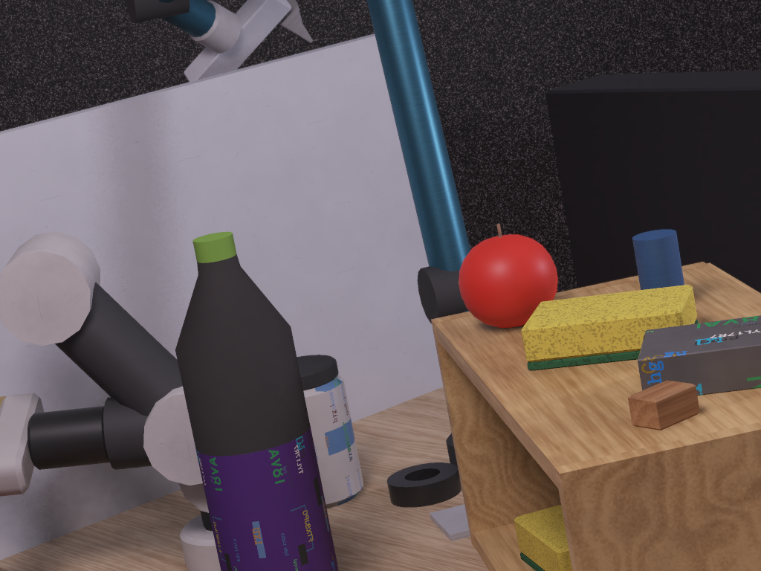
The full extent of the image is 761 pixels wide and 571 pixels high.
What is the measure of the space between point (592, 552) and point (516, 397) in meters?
0.19

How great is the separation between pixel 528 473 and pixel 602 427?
397mm

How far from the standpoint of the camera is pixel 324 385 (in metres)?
1.93

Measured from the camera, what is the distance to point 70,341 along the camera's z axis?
1.78m

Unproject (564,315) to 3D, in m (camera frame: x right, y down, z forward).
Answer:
(0.131, 0.021, 1.546)

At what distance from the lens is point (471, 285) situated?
165.0 cm

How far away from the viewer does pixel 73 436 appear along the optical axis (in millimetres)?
1793

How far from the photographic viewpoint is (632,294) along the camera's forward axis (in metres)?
1.57

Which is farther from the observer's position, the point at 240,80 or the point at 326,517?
the point at 240,80

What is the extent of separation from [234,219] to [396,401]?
277 mm

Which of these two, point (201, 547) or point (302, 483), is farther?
point (201, 547)

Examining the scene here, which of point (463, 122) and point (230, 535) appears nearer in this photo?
point (230, 535)

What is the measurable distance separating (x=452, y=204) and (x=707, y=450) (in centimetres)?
65.5

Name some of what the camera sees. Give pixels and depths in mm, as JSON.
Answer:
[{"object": "block", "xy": [664, 405], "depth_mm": 1346}]

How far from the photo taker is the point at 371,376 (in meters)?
2.22

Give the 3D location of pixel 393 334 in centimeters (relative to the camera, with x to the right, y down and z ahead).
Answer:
(1.3, 5.1, 223.7)

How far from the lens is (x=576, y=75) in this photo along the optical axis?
438.2 centimetres

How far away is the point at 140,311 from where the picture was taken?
80.72 inches
